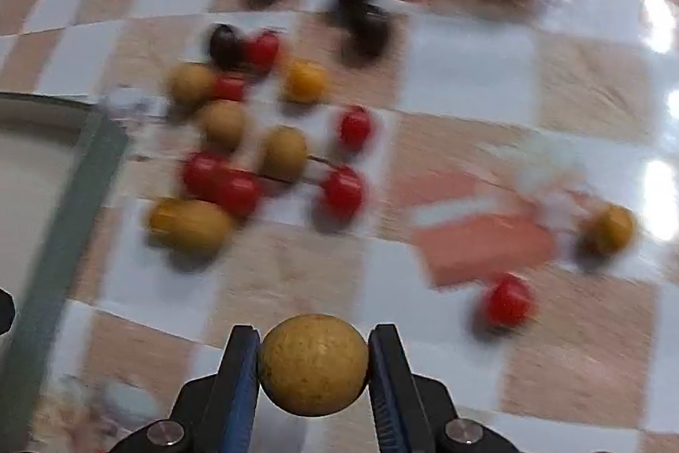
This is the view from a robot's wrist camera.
Dragging both straight at the camera, does the tan round fruit seen at column 312, row 362 reach it before the red tomato seen at column 509, row 302?
(a) yes
(b) no
-> (a) yes
After mirroring the image horizontally, which of the two has the smaller x coordinate, the tan round fruit seen at column 312, row 362 or the red tomato seen at column 509, row 302?
(a) the tan round fruit
(b) the red tomato
-> (b) the red tomato
Suppose a leash fixed at the camera lets a toy go as far as the red tomato seen at column 509, row 302 at most. Could the toy get to the tan round fruit seen at column 312, row 362?
(a) yes
(b) no
-> (a) yes
Counting pixel rows from the top of the image, which of the tan round fruit seen at column 312, row 362 or the yellow fruit seen at column 307, row 78 has the lower row index?
(a) the yellow fruit
(b) the tan round fruit
-> (a) the yellow fruit
